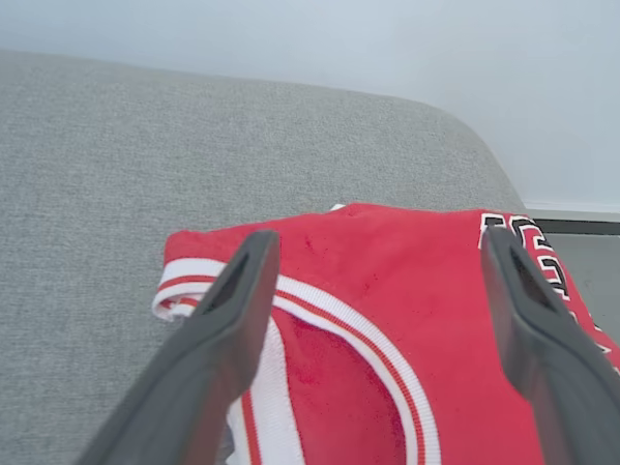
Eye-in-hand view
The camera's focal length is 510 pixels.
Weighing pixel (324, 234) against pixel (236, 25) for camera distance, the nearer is pixel (324, 234).
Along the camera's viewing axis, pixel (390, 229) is 8.9 inches out.
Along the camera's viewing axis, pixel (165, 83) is 15.5 inches out.
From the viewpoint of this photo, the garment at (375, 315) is 7.9 inches away.
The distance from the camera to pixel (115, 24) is 21.3 inches.
